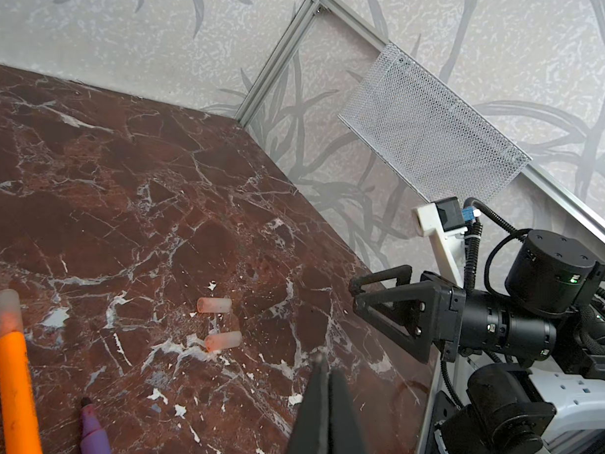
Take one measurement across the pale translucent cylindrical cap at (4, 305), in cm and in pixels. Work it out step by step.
True size ≈ 3.1 cm
Endpoints: (2, 290), (9, 332)
Size in the image = √((9 − 2)² + (332 − 290)²) = 43 px
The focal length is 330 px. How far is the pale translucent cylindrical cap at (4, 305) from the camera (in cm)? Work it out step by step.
Depth = focal length × true size ÷ size in the image = 330 × 3.1 ÷ 43 = 23.8 cm
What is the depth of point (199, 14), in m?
0.66
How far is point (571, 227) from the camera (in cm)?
65.2
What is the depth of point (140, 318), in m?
0.32
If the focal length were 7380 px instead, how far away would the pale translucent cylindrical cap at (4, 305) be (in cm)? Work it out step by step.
Depth = focal length × true size ÷ size in the image = 7380 × 3.1 ÷ 43 = 532.0 cm
